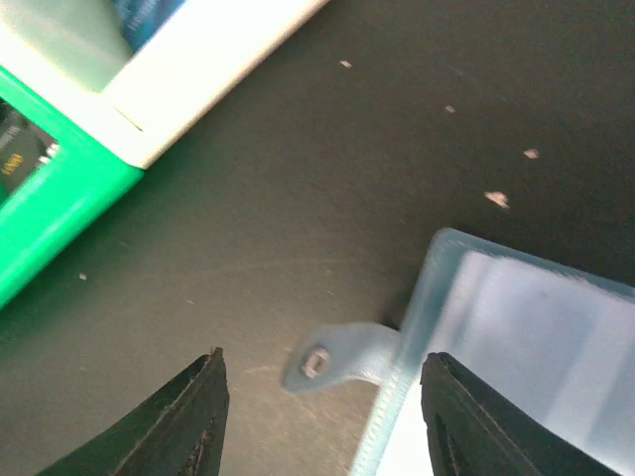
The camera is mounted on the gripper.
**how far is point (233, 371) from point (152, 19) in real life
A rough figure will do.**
17 centimetres

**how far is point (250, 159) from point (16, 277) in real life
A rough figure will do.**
13 centimetres

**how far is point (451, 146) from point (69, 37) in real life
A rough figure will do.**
15 centimetres

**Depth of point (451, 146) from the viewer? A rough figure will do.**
14 centimetres

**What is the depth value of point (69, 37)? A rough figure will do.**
15 centimetres

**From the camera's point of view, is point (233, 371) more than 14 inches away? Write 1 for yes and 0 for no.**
0

